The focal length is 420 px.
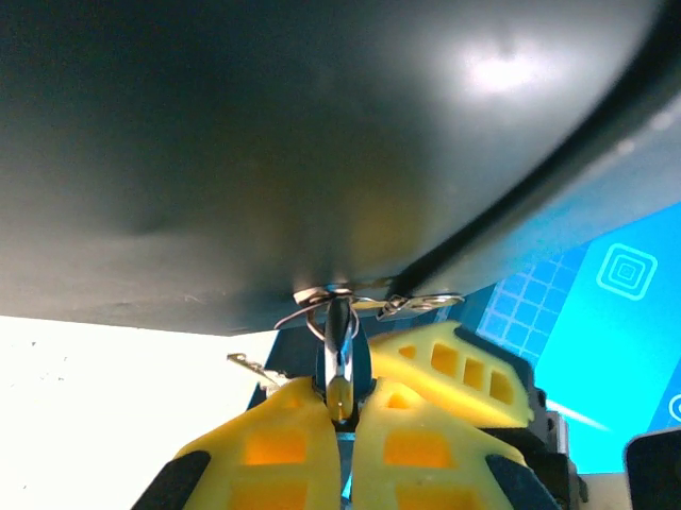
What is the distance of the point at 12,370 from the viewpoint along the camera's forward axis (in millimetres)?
149

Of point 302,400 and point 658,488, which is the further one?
point 658,488

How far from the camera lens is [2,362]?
0.144 metres

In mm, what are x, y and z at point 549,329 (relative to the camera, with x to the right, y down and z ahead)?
(340, 123, 670)

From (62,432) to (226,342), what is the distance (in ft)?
0.670

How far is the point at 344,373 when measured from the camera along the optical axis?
3.11 inches

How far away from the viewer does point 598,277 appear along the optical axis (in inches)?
26.00

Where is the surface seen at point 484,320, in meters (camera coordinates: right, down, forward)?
(0.239, 0.109, 0.684)

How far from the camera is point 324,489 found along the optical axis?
5.4 cm

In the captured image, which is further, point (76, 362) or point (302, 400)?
point (76, 362)

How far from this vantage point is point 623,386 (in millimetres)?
654

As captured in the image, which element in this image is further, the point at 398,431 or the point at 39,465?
the point at 39,465

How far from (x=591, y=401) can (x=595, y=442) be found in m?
0.067

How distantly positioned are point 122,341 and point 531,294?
62.7 cm

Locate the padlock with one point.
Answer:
[338, 327]

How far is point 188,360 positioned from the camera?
32.1 centimetres

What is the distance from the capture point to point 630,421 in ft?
2.138

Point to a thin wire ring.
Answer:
(426, 303)

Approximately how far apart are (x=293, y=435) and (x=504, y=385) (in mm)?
99
